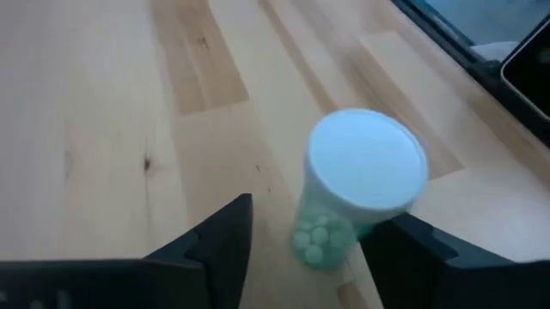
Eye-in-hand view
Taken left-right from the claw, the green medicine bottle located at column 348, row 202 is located 4 millimeters to the right.
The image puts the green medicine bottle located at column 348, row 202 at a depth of 53 millimeters.
